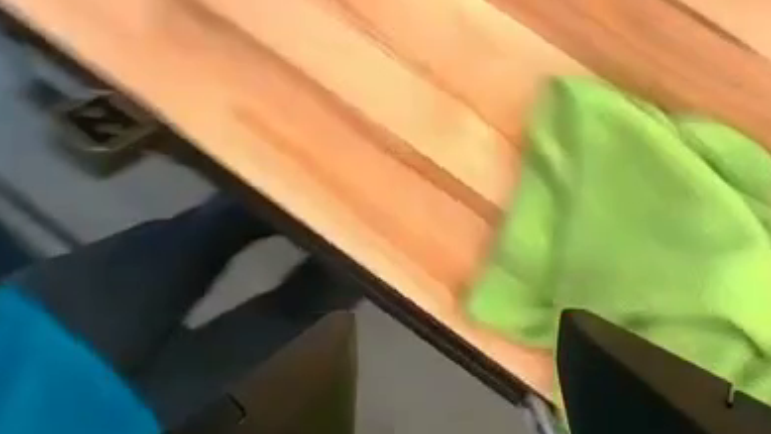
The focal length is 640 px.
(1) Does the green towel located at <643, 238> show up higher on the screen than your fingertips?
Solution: Yes
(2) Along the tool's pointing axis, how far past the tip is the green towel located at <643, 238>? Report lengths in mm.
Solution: 165 millimetres
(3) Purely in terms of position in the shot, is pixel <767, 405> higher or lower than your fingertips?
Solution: Lower
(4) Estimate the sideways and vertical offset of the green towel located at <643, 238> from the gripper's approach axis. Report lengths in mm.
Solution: Right: 92 millimetres / down: 48 millimetres
